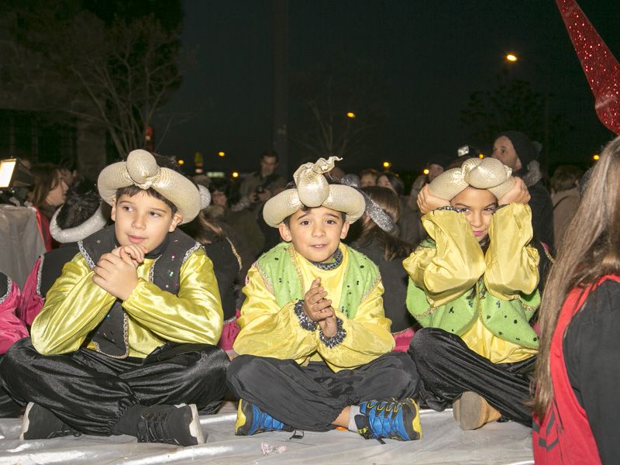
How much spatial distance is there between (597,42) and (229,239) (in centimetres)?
271

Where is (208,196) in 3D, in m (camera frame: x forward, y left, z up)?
(4.86, 0.72, 0.25)

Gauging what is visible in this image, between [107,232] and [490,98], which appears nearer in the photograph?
[107,232]

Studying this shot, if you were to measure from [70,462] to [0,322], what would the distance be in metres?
1.08

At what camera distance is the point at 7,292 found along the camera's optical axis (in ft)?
12.9

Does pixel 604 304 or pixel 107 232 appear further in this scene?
pixel 107 232

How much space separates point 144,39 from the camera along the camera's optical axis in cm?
1793

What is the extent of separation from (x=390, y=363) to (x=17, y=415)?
2148mm

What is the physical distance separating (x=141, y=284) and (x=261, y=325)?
0.66 metres

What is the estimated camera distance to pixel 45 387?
3.39 metres

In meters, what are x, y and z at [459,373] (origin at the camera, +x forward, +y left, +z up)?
(3.54, -0.77, -0.72)

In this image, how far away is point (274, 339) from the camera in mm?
3517

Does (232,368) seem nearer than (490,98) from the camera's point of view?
Yes

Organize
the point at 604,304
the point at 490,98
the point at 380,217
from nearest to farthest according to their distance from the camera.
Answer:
the point at 604,304
the point at 380,217
the point at 490,98

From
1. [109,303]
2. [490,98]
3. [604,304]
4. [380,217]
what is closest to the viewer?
[604,304]

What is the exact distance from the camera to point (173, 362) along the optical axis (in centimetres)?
352

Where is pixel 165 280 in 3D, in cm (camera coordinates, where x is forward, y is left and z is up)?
(371, 78, -26)

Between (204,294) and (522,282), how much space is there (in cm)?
162

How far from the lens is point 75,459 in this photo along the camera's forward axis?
10.6ft

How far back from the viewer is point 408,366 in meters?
3.64

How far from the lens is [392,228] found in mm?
4530

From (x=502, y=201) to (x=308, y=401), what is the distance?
1.48m

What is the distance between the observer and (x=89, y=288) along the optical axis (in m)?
3.32
